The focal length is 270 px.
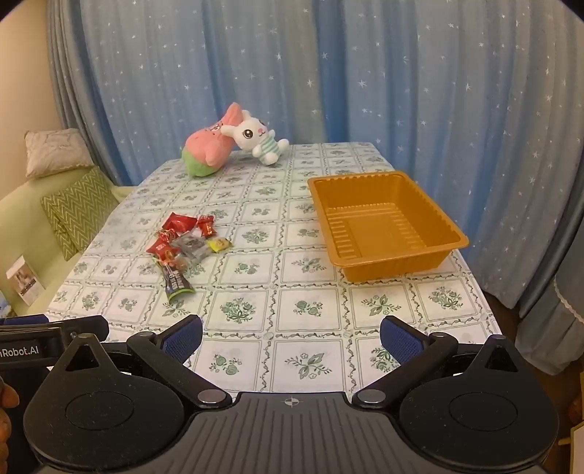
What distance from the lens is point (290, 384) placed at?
0.943 feet

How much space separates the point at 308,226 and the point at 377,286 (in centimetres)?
19.3

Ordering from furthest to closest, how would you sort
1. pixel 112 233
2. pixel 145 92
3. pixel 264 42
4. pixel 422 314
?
pixel 145 92
pixel 264 42
pixel 112 233
pixel 422 314

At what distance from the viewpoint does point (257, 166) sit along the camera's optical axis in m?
0.80

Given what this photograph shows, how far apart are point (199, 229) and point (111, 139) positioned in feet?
4.17

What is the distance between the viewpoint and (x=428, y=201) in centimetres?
44.4

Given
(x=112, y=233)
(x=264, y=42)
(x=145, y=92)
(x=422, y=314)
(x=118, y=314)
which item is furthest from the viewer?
(x=145, y=92)

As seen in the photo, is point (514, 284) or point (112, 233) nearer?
point (112, 233)

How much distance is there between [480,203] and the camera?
95.0 centimetres

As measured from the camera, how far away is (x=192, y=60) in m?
0.89

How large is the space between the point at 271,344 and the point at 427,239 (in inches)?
12.66

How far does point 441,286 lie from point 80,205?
60.18 inches

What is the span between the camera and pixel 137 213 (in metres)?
0.65

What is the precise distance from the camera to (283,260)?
0.46m

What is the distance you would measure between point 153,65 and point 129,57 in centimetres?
19.8

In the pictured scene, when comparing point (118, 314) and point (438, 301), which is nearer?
point (438, 301)

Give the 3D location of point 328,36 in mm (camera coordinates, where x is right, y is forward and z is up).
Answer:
(134, 740, 766)

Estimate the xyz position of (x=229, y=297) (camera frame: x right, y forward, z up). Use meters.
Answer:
(-0.093, 0.403, -0.068)

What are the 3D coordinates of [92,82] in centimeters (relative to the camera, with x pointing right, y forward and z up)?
(-113.1, 102.2, 97.3)

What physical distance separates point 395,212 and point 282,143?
0.43 m

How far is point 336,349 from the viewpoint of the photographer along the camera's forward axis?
1.046ft

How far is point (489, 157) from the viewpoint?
0.81 meters

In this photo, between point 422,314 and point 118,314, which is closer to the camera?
point 422,314
